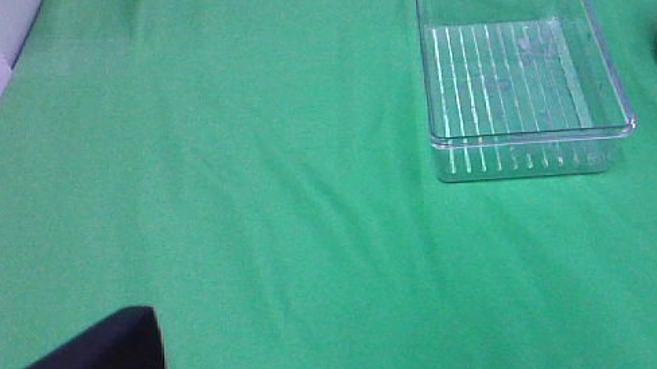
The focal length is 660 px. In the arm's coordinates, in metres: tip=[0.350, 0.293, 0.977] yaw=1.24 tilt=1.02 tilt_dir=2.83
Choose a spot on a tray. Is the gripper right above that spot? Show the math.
Tray: pixel (517, 68)
Going straight down, the gripper lands: below the picture
Offset right in the picture ≈ 0.075 m
Offset up in the picture ≈ 0.346 m
Picture right, in the arm's axes = (cos(yaw), sin(yaw)) = (cos(1.24), sin(1.24)) = (0.325, 0.946)
Picture up, in the arm's axes = (-sin(yaw), cos(yaw)) = (-0.946, 0.325)
Move = offset right × picture right + offset up × picture up = 0.075 × (0.325, 0.946) + 0.346 × (-0.946, 0.325) = (-0.303, 0.183) m
Goal = tip + move = (0.350, 0.293) + (-0.303, 0.183) = (0.047, 0.476) m
Distance to move = √((-0.303)² + 0.183²) = 0.354 m
Lined up (within 0.02 m)? 0.354 ≥ 0.02, so no
